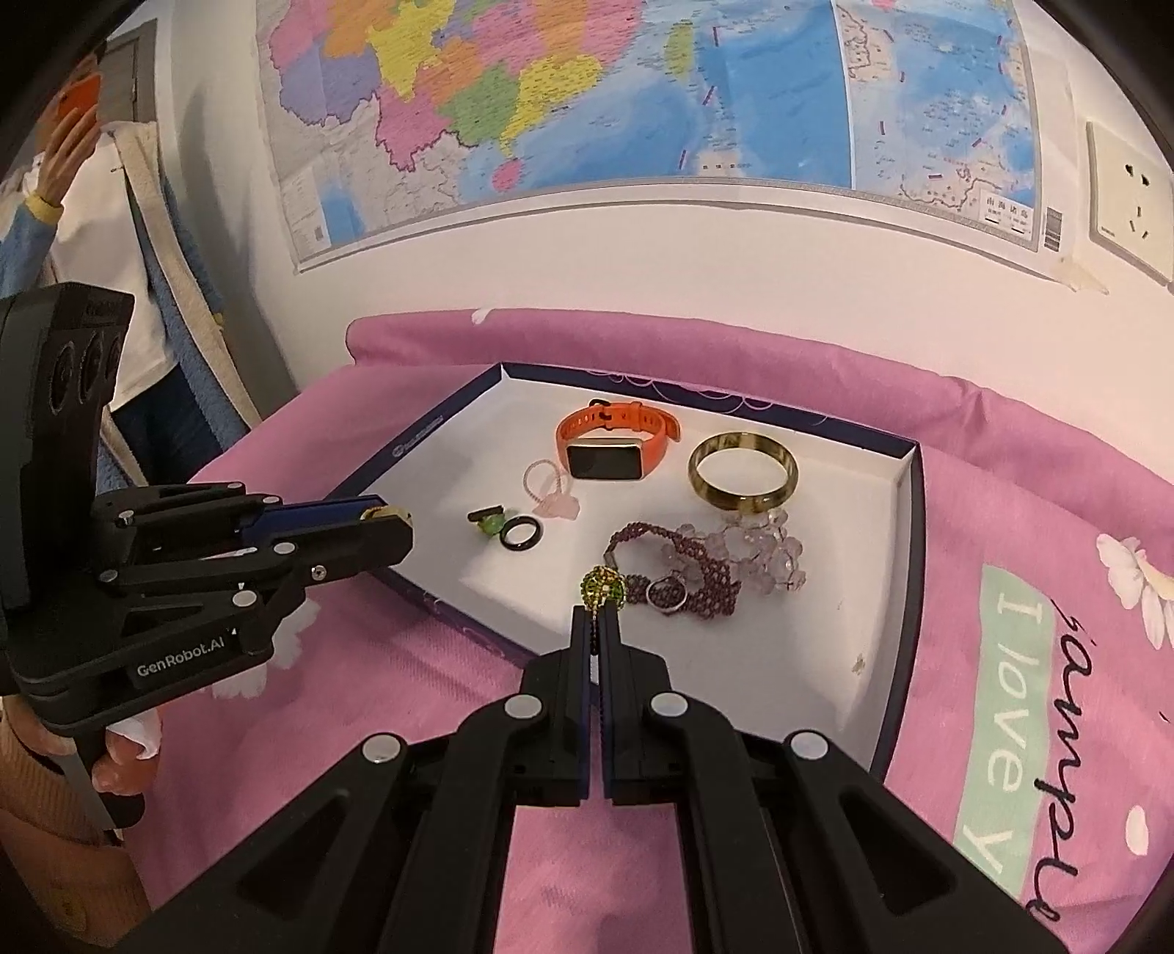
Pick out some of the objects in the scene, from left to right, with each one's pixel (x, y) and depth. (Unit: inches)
- orange smart watch: [626, 459]; 9.5 in
- brown braided bracelet: [717, 594]; 7.2 in
- brown bangle bracelet: [723, 500]; 8.8 in
- shallow white tray: [831, 656]; 6.2 in

